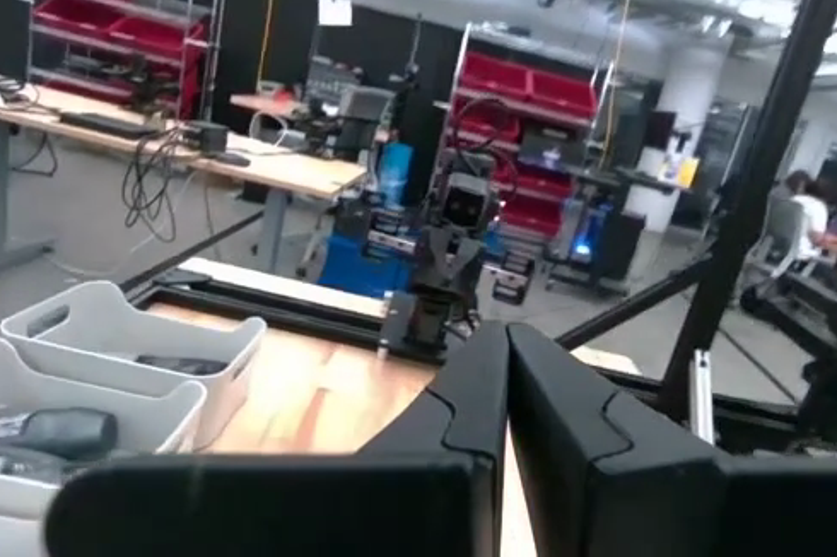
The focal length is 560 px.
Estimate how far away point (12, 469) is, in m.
0.38
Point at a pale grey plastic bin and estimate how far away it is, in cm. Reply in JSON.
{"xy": [79, 335], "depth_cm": 55.5}
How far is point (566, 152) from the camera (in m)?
3.68
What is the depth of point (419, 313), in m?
0.75
